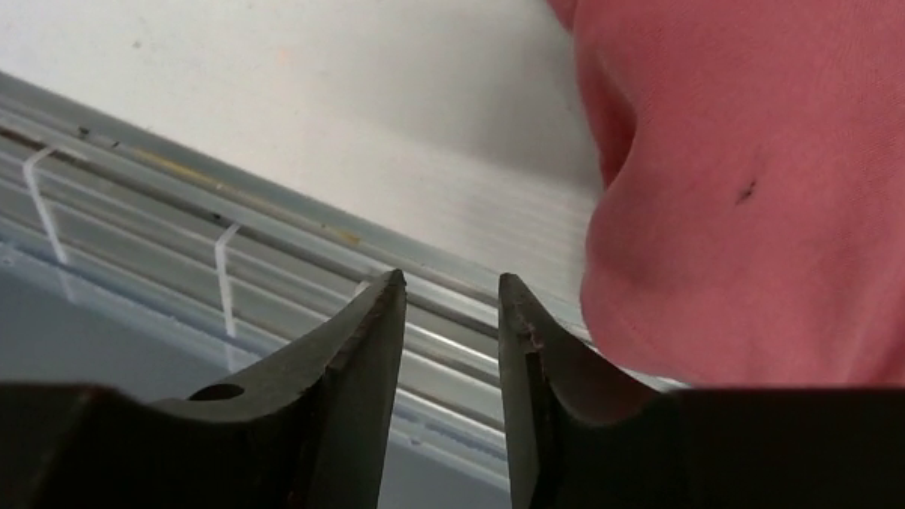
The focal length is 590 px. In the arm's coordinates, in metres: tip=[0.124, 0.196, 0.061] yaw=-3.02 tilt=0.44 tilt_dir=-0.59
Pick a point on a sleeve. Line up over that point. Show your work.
Sleeve: at (746, 154)
Going straight down, the gripper lands at: (506, 193)
Gap right in the image: about 0.064 m
Gap up in the image: about 0.029 m
Image right, in the arm's axes = (cos(yaw), sin(yaw)) = (cos(-3.02), sin(-3.02)) = (-0.993, -0.121)
Image up, in the arm's axes = (-sin(yaw), cos(yaw)) = (0.121, -0.993)
Move = gap right * image right + gap up * image up = 0.064 * (-0.993, -0.121) + 0.029 * (0.121, -0.993) = (-0.060, -0.037) m
Goal = tip + move = (0.124, 0.196) + (-0.060, -0.037) = (0.064, 0.159) m
Length of the move = sqrt((-0.060)^2 + (-0.037)^2) = 0.070 m
Lined up to begin with (within 0.02 m)? 0.070 >= 0.02, so no
